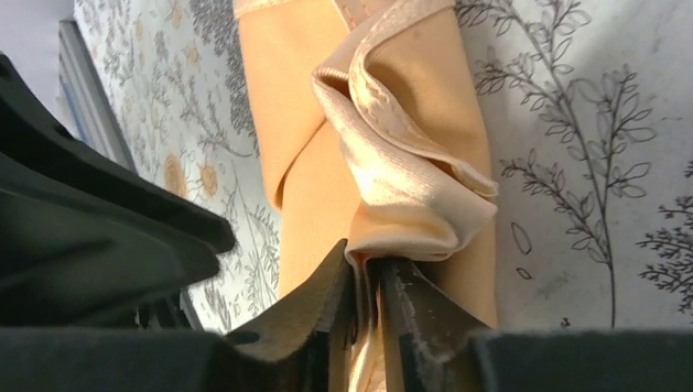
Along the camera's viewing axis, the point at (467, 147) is 4.6 inches out.
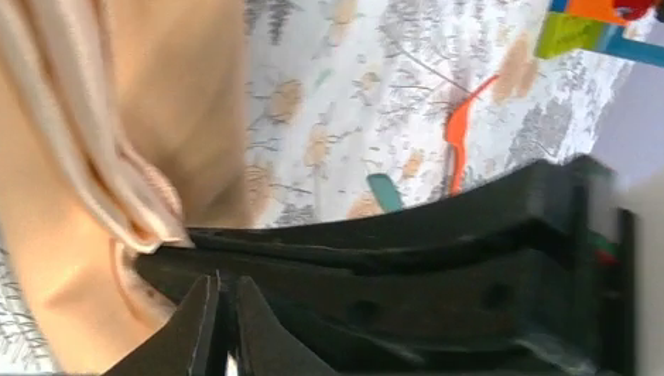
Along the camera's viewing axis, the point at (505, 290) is 5.1 inches out.
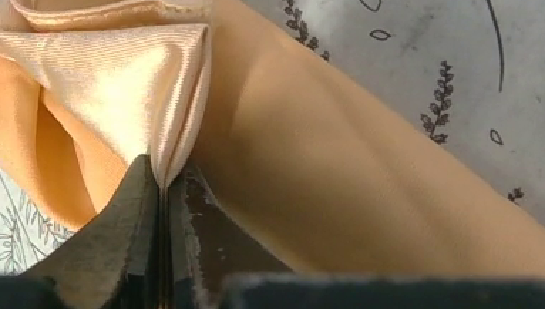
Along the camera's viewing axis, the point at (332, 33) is 5.6 inches out.
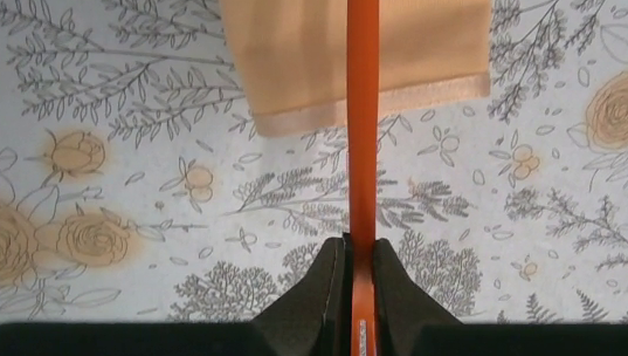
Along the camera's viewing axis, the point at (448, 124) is 8.3 inches out.
